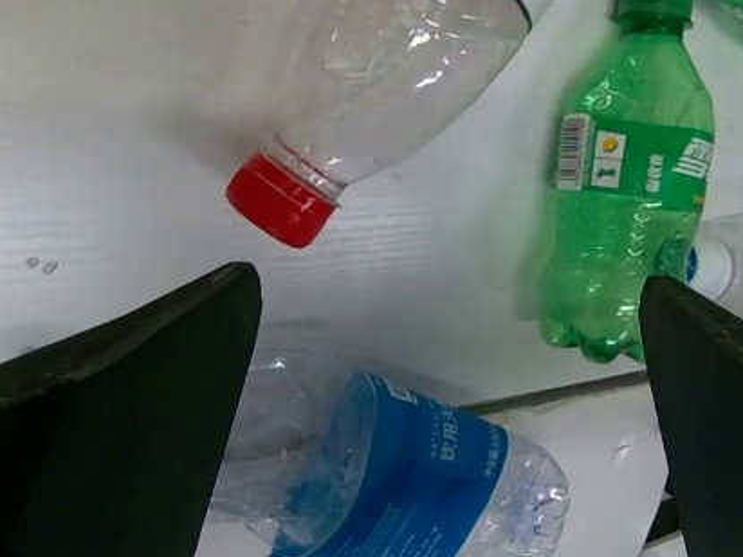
**Question:** With pixel rows counted downward from the top edge, which has the larger row number, the red cap seen at column 282, row 199 or the blue-label bottle seen at column 412, row 489?
**Answer:** The blue-label bottle

**Question:** Would it be wrong to deny that the blue-label bottle seen at column 412, row 489 is to the right of the red cap seen at column 282, row 199, from the camera's perspective?
**Answer:** Yes

**Question:** Which is safer from a crop that removes the top part of the photo, the blue-label bottle seen at column 412, row 489 or the red cap seen at column 282, row 199?
**Answer:** The blue-label bottle

**Question:** Which way would a fan aimed from the blue-label bottle seen at column 412, row 489 at the red cap seen at column 282, row 199 push the air, left or right as seen by the camera?
**Answer:** Left

